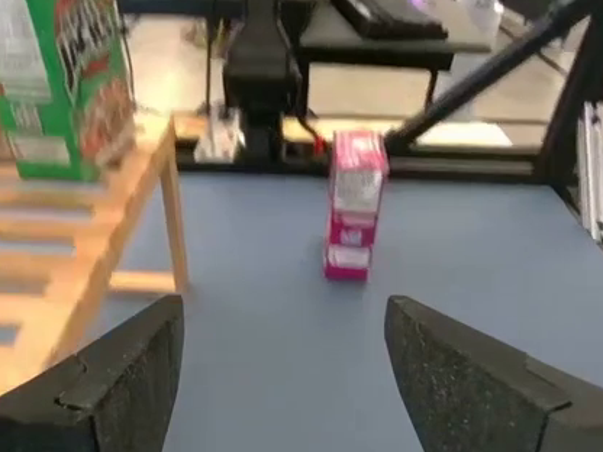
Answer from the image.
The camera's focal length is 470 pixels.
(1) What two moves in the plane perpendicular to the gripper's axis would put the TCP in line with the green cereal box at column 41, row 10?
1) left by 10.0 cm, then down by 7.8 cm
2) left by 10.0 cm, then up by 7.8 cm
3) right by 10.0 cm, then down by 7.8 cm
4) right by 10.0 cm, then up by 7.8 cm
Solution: 2
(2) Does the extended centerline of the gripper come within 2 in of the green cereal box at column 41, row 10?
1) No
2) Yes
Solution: 1
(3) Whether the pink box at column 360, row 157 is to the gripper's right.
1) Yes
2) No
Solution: 1
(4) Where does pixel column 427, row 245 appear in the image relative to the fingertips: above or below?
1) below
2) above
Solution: 2
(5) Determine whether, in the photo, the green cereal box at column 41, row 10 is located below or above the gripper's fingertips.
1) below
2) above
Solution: 2
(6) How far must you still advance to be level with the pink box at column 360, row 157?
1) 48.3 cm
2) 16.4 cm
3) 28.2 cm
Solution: 3
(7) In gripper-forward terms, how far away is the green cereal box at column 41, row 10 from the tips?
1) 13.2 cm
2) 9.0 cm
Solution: 1
